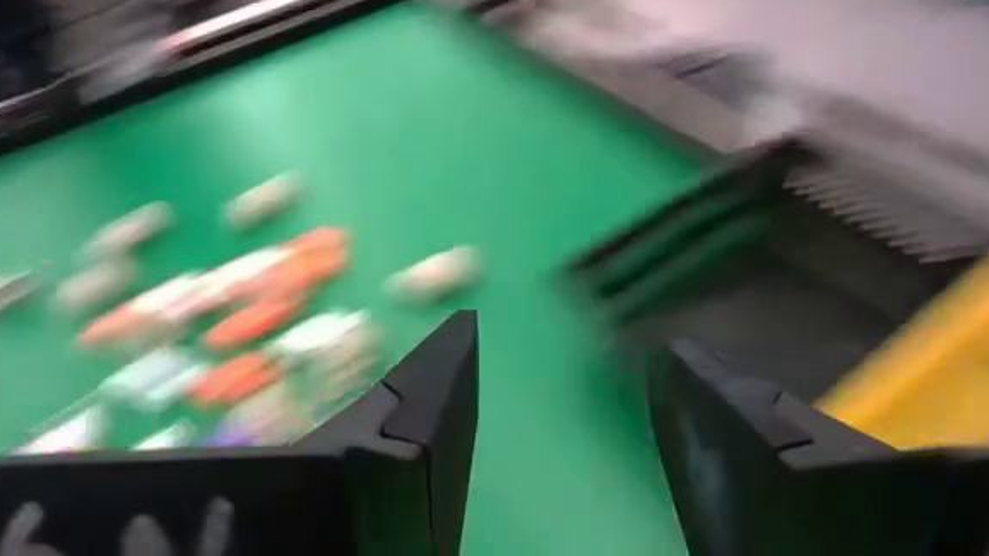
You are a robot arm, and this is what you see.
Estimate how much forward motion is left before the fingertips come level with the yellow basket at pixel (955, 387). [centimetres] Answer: About 8.7 cm.
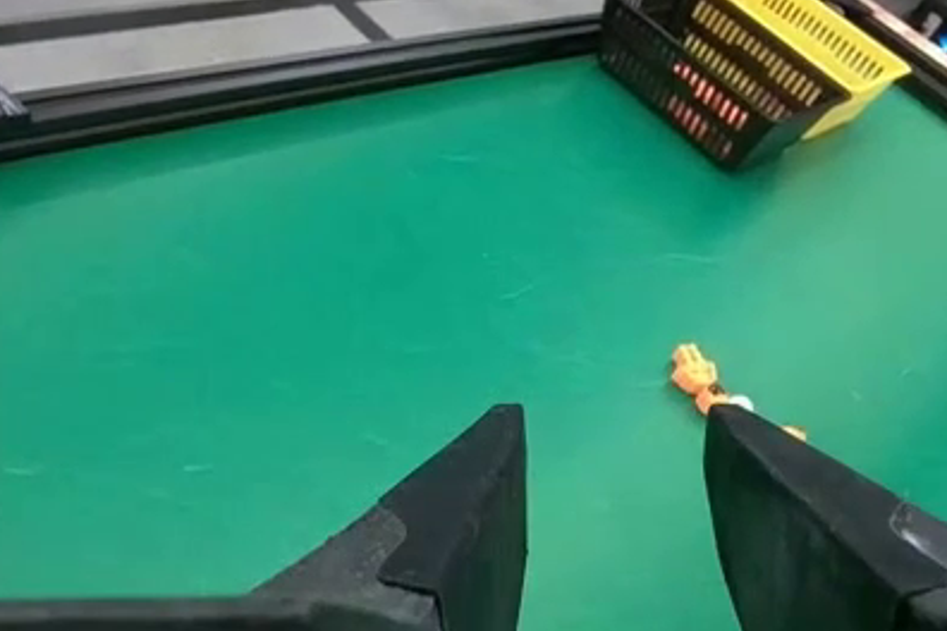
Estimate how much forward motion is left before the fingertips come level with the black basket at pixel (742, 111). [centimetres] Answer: About 38.6 cm.
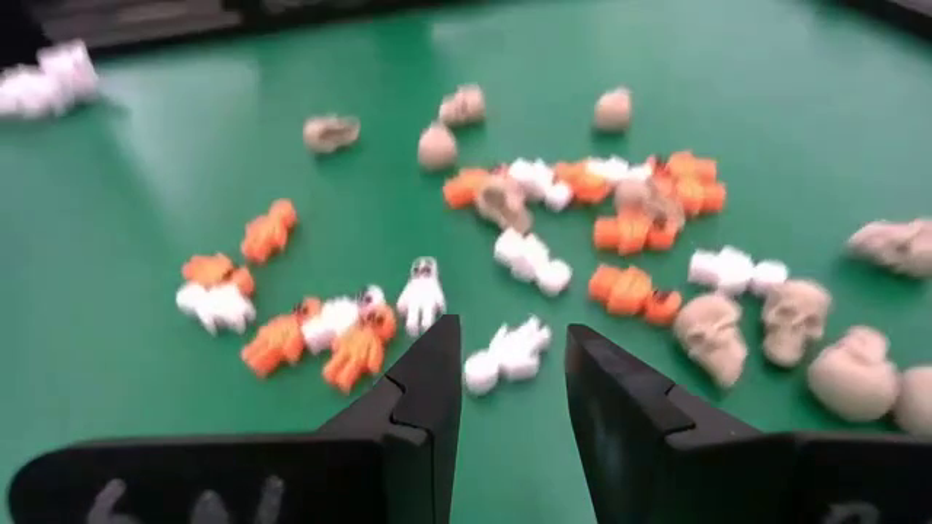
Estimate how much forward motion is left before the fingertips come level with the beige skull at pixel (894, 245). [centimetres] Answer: About 7.9 cm.
